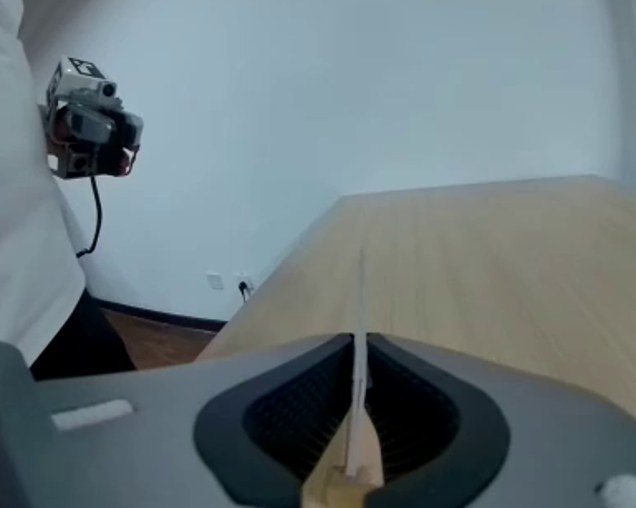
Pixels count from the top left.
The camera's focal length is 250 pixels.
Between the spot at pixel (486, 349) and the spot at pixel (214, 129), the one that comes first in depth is the spot at pixel (486, 349).
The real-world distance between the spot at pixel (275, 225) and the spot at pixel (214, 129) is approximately 47.7 cm.
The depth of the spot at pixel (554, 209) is 41.8 cm.
